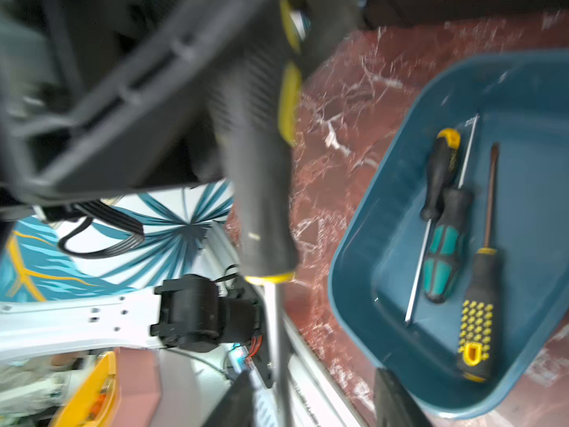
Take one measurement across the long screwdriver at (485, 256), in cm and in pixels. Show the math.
Actual span ≈ 19.2 cm
Edge pixels: (475, 381), (495, 143)
Span in pixels = √((495 − 475)² + (381 − 143)²) = 239 px
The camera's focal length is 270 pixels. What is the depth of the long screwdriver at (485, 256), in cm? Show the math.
Depth = focal length × actual span ÷ span in pixels = 270 × 19.2 ÷ 239 = 21.7 cm
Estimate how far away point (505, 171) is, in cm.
24.0
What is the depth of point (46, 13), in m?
0.07
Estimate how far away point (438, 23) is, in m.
0.33
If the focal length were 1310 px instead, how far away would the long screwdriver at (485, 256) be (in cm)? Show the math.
Depth = focal length × actual span ÷ span in pixels = 1310 × 19.2 ÷ 239 = 105.2 cm
